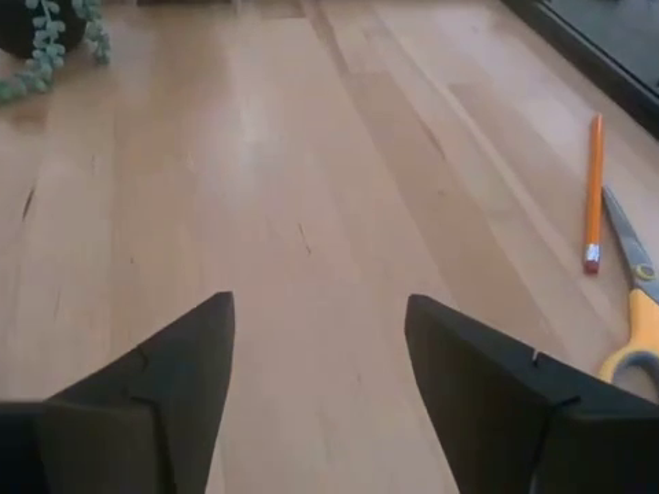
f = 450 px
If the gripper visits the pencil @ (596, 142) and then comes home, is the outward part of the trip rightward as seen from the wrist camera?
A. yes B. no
A.
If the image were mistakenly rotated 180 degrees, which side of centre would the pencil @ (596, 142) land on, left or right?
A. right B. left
B.
